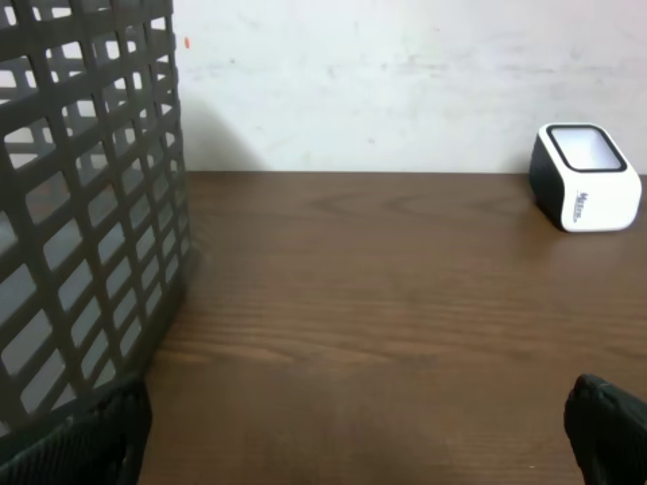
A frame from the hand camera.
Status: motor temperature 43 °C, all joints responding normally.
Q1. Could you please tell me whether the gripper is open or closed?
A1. It is open.

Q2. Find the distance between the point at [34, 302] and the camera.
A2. 187 millimetres

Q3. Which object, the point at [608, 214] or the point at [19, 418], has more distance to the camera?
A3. The point at [608, 214]

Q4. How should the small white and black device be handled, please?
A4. Grip it gently by its sides and avoid scratching the window on its face.

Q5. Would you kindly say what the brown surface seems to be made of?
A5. Wood, or a wood-effect material.

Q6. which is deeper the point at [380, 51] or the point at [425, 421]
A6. The point at [380, 51]

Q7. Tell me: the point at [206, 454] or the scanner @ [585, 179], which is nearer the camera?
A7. The point at [206, 454]

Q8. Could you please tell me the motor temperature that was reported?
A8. 43 °C.

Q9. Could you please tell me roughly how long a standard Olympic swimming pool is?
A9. 50 metres.

